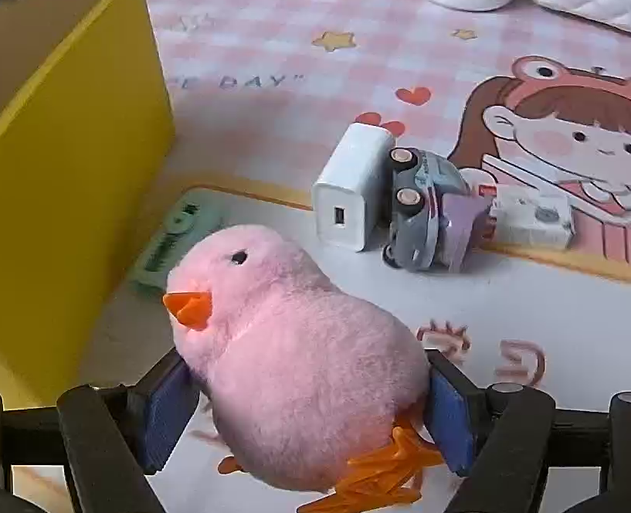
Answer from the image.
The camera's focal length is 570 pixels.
### Which is closer to where the photo was taken from, the white charger @ (x=351, y=198) or the pink chick toy @ (x=301, y=360)?
Of the two, the white charger @ (x=351, y=198) and the pink chick toy @ (x=301, y=360), the one nearest the camera is the pink chick toy.

### What's the 3D distance the pink chick toy @ (x=301, y=360) to the small grey toy car @ (x=421, y=213)? No need to be exact.
The straight-line distance between the pink chick toy @ (x=301, y=360) and the small grey toy car @ (x=421, y=213) is 17 cm.

### Camera-to-small white box @ (x=533, y=217) range? No need to be exact.
Seen from the camera, the small white box @ (x=533, y=217) lies at a depth of 30 cm.

### which one closer to camera, the spot at (x=148, y=113) or the spot at (x=407, y=190)?
Of the spot at (x=148, y=113) and the spot at (x=407, y=190), the shallower in depth is the spot at (x=407, y=190).

### Check which of the spot at (x=272, y=13) and the small grey toy car @ (x=421, y=213) is farther from the camera.
Looking at the spot at (x=272, y=13) and the small grey toy car @ (x=421, y=213), the one further back is the spot at (x=272, y=13).

### Guess how far the spot at (x=71, y=168) is from the lens. No need to be exact.
The camera sees the spot at (x=71, y=168) at a depth of 25 cm.

### Estimate the camera's range to the spot at (x=621, y=242). No need to be exact.
The spot at (x=621, y=242) is at a depth of 30 cm.

### Which sits in front relative to the camera, the spot at (x=210, y=164) or the spot at (x=19, y=431)?
Depth-wise, of the spot at (x=210, y=164) and the spot at (x=19, y=431), the nearer is the spot at (x=19, y=431).

